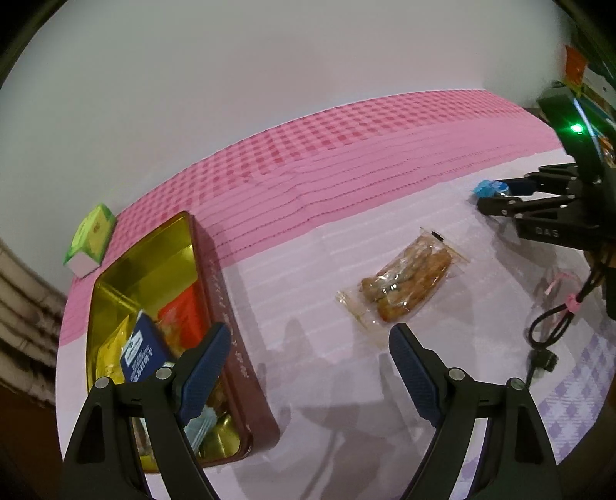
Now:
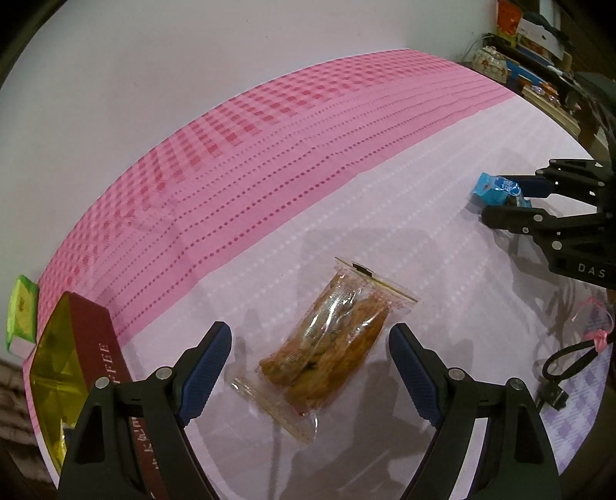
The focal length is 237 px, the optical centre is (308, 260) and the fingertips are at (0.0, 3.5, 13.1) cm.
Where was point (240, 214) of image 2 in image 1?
[352, 192]
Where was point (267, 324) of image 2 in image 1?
[368, 261]
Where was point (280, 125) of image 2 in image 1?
[382, 137]
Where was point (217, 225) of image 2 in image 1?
[333, 195]
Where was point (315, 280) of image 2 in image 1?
[405, 239]
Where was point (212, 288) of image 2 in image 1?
[327, 233]
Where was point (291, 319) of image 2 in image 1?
[385, 259]
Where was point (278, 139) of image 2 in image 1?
[381, 147]
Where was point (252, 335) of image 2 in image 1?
[354, 266]
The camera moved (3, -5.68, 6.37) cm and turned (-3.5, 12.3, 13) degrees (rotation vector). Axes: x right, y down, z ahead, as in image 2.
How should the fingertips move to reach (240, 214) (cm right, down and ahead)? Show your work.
In image 1: (352, 192)
Lens distortion: too large to triangulate
Depth ≈ 18.3 cm
Right of the camera ≈ -5.5 cm
Down from the camera ≈ -3.6 cm
From the fingertips = (right, down, depth) − fingertips = (-5.5, -3.6, 18.3) − (0.0, 3.5, 13.1) = (-5.5, -7.1, 5.2) cm
Would closing now pinch that exact spot? no
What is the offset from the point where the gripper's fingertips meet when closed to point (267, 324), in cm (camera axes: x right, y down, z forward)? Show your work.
In image 1: (368, 261)
Lens distortion: small
Without the rotation = (368, 261) rotated by (3.5, -12.3, -13) degrees = (314, 239)
Disparity in y = 239 − 324 = -85 px
Pixels from centre = 239 − 260 = -21 px
Depth = (focal length × move down − pixels from centre × move ahead) / disparity = (237 × (-5.68) − (-21) × 6.37) / (-85) = (-1346.16 − (-133.77)) / (-85) = -1212.39 / (-85) = 14.3 cm
Right of the camera ≈ -2.6 cm
Down from the camera ≈ 4.1 cm
From the fingertips = (right, down, depth) − fingertips = (-2.6, 4.1, 14.3) − (0.0, 3.5, 13.1) = (-2.6, 0.6, 1.2) cm
Would closing now pinch that exact spot? maybe
